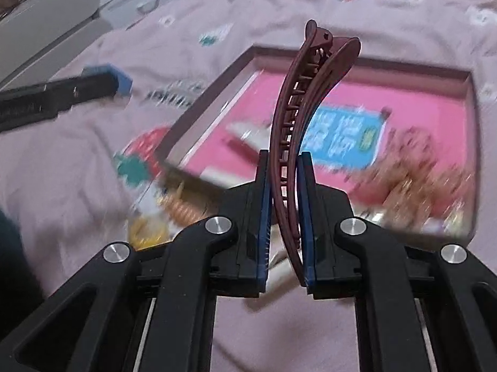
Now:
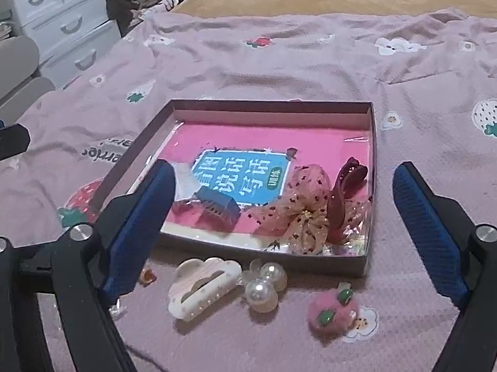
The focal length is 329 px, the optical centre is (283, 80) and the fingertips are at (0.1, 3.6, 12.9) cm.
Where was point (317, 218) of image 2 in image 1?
[420, 188]
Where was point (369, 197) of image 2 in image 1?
[469, 172]
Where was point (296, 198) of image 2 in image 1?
[398, 164]
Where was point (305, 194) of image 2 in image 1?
[408, 160]
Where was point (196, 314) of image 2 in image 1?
[272, 290]
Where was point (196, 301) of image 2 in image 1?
[278, 275]
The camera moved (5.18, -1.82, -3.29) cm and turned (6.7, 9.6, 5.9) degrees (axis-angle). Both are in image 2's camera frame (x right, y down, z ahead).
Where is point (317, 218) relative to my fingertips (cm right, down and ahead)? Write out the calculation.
Match in image 1: (420, 188)
Lens distortion: too large to triangulate
Estimated depth ≈ 29.4 cm
Right of the camera ≈ 3.2 cm
Down from the camera ≈ 13.1 cm
Offset = (right, down, depth) - fingertips = (3.2, 13.1, 29.4) - (0.1, 3.6, 12.9) = (3.1, 9.5, 16.5) cm
Would the fingertips close on that exact spot? no
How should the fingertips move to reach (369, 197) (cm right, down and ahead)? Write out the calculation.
Match in image 1: (469, 172)
Lens distortion: too large to triangulate
Estimated depth ≈ 29.7 cm
Right of the camera ≈ 8.3 cm
Down from the camera ≈ 11.3 cm
Offset = (right, down, depth) - fingertips = (8.3, 11.3, 29.7) - (0.1, 3.6, 12.9) = (8.2, 7.7, 16.8) cm
Would the fingertips close on that exact spot? no
